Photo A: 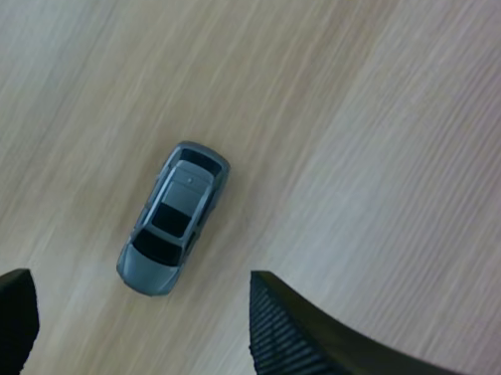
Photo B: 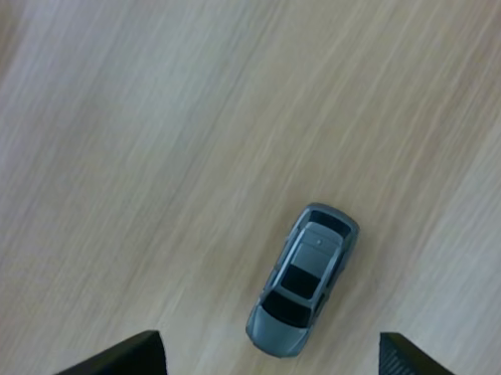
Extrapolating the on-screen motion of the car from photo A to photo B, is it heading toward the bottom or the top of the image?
The bottom.

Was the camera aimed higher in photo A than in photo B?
No.

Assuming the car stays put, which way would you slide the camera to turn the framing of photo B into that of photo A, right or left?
Right.

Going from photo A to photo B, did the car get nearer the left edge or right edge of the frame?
Right edge.

